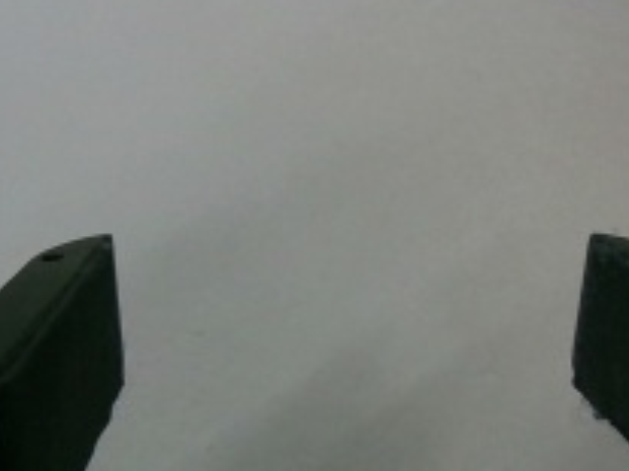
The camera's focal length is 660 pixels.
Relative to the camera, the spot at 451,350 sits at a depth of 0.14 m.
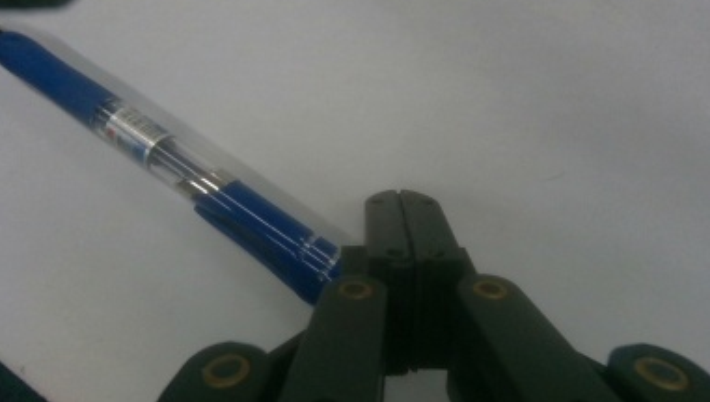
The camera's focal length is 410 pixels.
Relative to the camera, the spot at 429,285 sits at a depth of 0.08 m.
